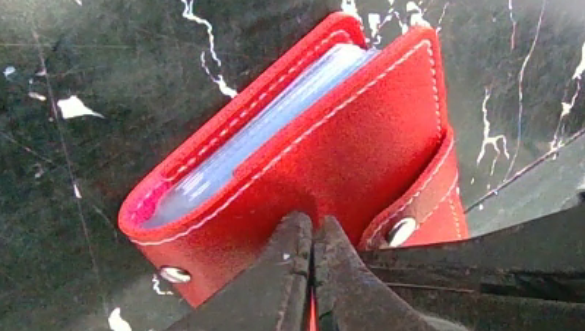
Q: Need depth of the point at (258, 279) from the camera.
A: Looks like 10.1cm.
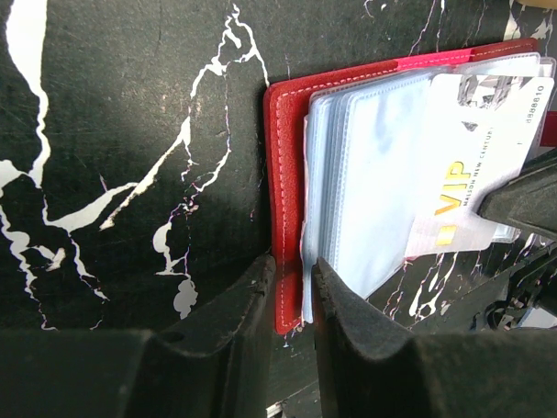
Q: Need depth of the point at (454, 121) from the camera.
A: Looks like 15.2cm.
